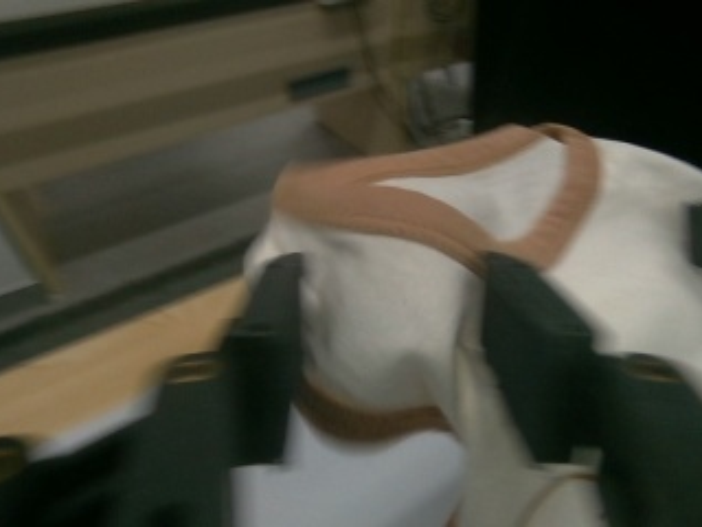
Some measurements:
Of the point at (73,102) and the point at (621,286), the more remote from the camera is the point at (73,102).
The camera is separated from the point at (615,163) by 16.4 cm.
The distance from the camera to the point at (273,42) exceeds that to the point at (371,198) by 112.7 cm.
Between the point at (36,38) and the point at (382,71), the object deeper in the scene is the point at (382,71).
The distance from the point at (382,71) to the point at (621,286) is 144.2 cm.
